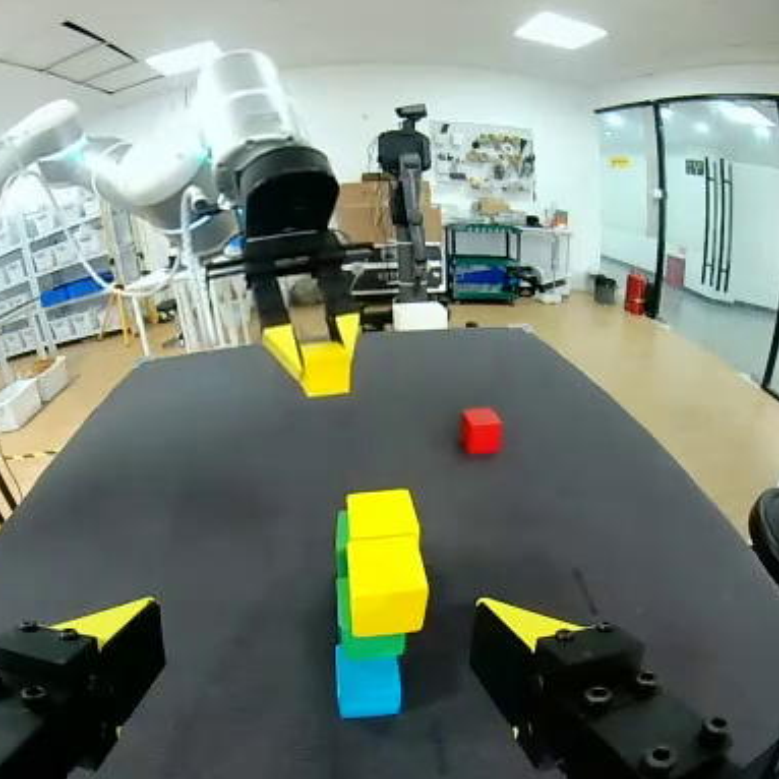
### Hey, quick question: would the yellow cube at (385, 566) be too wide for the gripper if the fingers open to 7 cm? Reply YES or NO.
NO

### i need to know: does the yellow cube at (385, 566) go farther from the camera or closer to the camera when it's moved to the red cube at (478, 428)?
farther

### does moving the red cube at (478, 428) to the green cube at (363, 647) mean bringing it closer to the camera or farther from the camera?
closer

